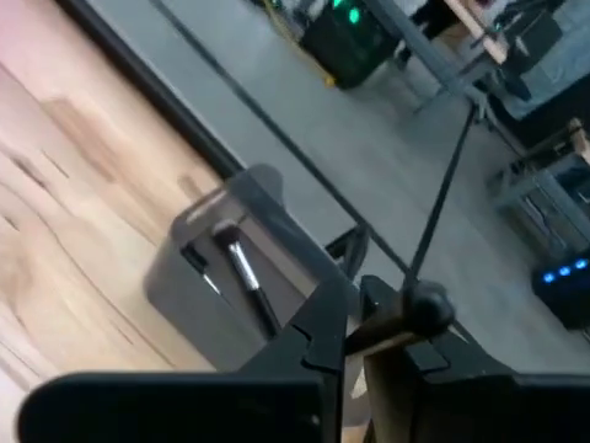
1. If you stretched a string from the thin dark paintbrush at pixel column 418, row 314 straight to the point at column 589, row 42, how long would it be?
4.35 m
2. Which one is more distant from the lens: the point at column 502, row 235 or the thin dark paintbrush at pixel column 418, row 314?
The point at column 502, row 235
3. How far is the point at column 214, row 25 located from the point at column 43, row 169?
2.17 m
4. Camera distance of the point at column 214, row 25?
2.21 m
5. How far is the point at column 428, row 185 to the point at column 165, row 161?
2.69 m
